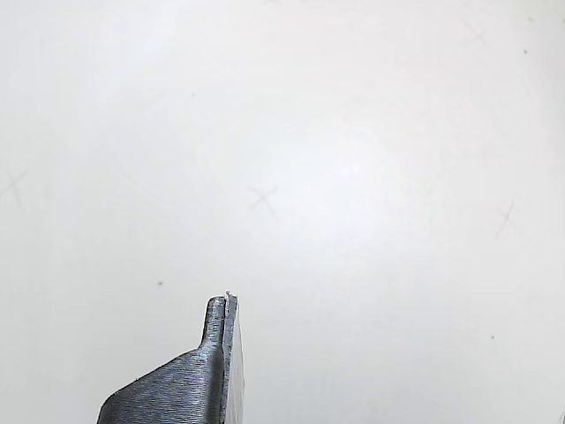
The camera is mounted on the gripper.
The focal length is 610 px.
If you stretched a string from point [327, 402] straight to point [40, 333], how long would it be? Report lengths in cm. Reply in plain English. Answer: Point [40, 333] lies at a distance from point [327, 402] of about 11.0 centimetres.
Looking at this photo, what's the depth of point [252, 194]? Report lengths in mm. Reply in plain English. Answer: The camera sees point [252, 194] at a depth of 242 millimetres.
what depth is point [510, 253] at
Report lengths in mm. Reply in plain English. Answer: From the viewpoint of this photo, point [510, 253] is 249 millimetres away.
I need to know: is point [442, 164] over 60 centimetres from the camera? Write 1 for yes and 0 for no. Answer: 0
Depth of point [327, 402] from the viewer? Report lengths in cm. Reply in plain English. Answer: Point [327, 402] sits 21.2 centimetres from the camera.
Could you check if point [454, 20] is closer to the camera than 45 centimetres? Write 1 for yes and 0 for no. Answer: 1
